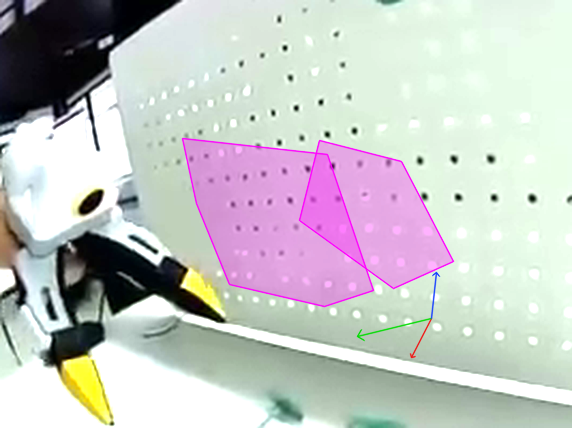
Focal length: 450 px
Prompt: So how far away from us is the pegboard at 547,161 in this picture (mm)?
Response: 245mm

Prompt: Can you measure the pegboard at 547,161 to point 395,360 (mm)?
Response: 215mm

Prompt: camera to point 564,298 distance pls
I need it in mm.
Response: 255mm

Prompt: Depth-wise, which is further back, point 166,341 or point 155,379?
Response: Point 166,341

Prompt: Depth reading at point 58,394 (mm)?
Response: 450mm

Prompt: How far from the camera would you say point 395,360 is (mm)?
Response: 368mm

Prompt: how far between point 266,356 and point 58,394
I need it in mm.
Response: 255mm

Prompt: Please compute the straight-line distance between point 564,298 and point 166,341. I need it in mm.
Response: 448mm

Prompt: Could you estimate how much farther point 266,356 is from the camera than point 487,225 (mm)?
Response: 159mm

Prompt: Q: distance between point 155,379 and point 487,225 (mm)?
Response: 360mm

